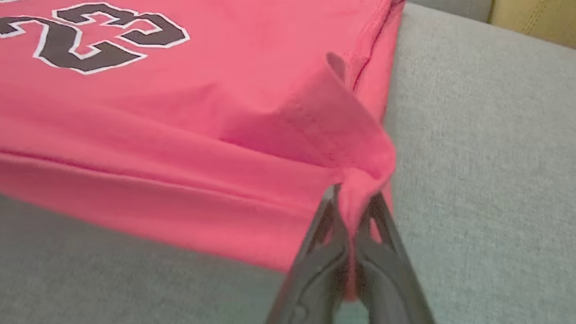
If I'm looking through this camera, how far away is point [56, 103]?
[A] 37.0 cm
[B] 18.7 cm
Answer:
[B]
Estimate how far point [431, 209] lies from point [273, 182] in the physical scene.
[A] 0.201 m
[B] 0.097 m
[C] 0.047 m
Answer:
[B]
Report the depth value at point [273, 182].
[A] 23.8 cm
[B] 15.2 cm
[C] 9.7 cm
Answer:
[B]
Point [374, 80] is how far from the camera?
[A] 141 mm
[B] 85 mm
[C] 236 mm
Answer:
[C]
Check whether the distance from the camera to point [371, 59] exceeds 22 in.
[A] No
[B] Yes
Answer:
[A]
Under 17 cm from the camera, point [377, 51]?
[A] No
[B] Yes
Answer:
[A]
